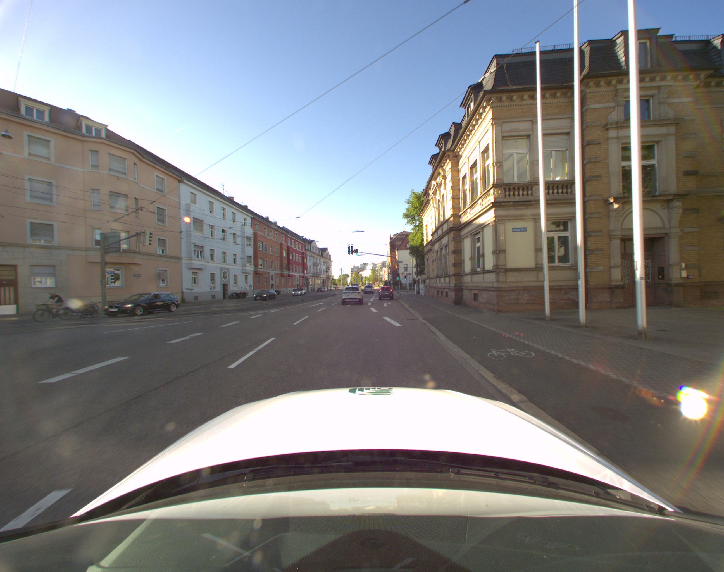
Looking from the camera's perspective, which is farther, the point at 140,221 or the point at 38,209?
the point at 140,221

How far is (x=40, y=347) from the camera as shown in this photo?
7.01 m

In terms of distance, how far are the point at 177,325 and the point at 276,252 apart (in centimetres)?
5451

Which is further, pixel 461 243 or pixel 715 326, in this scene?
pixel 461 243

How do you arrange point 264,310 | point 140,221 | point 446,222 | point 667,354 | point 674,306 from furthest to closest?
point 140,221 > point 446,222 > point 264,310 > point 674,306 > point 667,354

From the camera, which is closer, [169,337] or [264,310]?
[169,337]

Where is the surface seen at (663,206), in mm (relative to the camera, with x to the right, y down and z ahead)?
(12790, -3333, 11696)

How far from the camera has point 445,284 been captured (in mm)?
20431

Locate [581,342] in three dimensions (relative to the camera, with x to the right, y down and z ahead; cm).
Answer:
(471, 126, 595)

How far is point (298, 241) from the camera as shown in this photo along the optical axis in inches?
3088

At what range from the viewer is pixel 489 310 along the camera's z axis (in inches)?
519

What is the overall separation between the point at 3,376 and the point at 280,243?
205ft

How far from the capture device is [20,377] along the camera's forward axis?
183 inches

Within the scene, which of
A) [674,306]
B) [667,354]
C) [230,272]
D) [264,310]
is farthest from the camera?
[230,272]

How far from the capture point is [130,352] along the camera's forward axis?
6183 mm

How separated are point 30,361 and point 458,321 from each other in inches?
445

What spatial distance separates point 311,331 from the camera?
8.96 m

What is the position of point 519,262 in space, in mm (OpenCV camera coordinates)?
(7157, -1035, 12683)

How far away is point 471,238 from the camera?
15873 mm

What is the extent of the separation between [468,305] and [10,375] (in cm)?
1696

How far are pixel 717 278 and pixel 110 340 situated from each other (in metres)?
23.5

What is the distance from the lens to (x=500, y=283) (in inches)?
497

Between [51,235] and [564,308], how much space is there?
3651 cm
